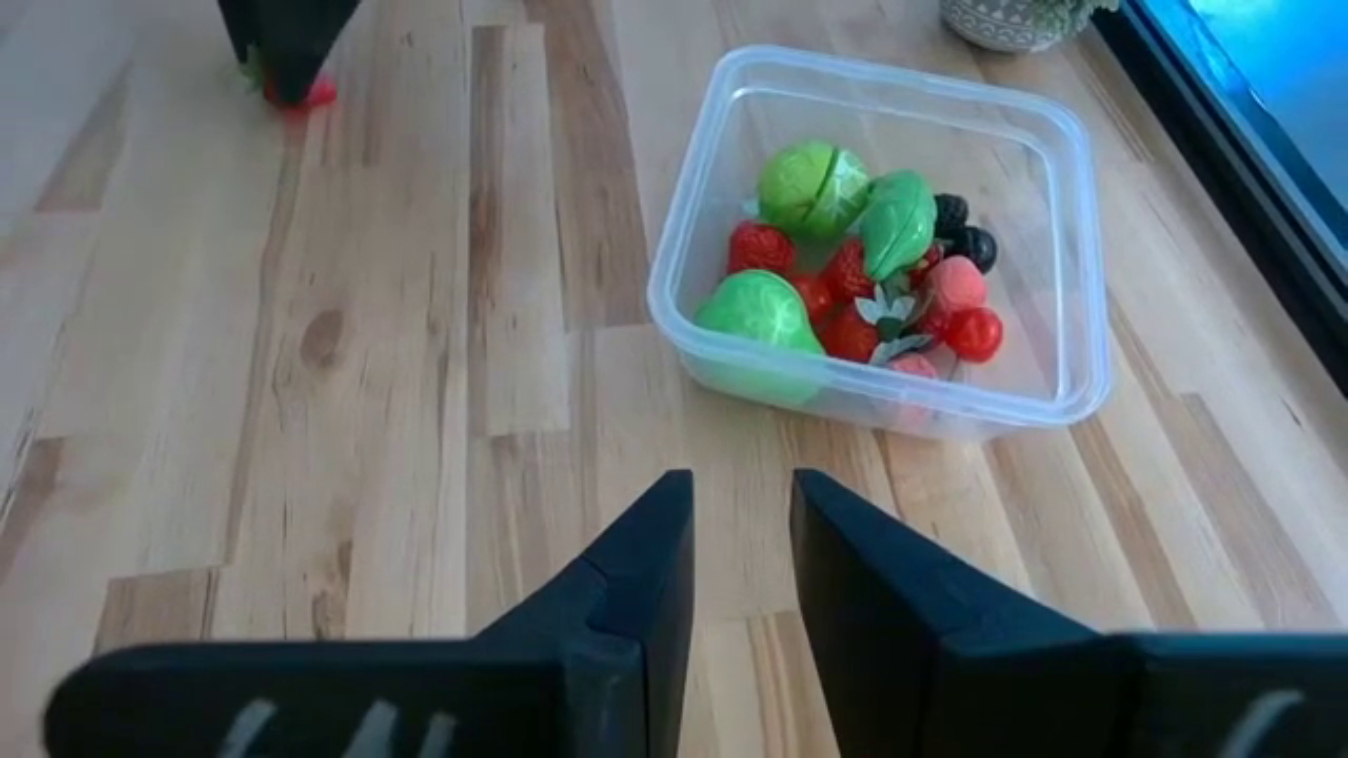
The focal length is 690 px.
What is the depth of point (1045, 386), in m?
0.32
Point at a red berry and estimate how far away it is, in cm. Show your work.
Pixel: (976, 325)
Edge pixels: (944, 334), (1001, 334)
Span in the image = 1001 - 944 = 57 px
Physical span ≈ 2.5 cm
Depth = focal length · physical span / span in the image = 690 · 2.5 / 57 = 30.3 cm
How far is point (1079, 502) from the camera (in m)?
0.29
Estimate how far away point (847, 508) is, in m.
0.09
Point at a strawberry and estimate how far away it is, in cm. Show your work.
Pixel: (761, 245)
Edge pixels: (730, 246), (793, 249)
Span in the image = √((793 - 730)² + (249 - 246)²) = 63 px
Physical span ≈ 2.9 cm
Depth = focal length · physical span / span in the image = 690 · 2.9 / 63 = 31.8 cm
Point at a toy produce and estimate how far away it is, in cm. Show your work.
Pixel: (811, 182)
Edge pixels: (764, 174), (861, 207)
Span in the image = √((861 - 764)² + (207 - 174)²) = 102 px
Physical span ≈ 4.8 cm
Depth = focal length · physical span / span in the image = 690 · 4.8 / 102 = 32.5 cm
